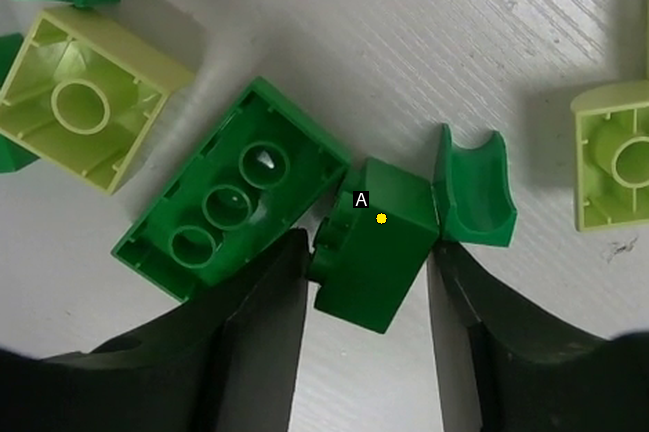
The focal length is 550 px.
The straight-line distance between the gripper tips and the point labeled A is 2.3 centimetres.
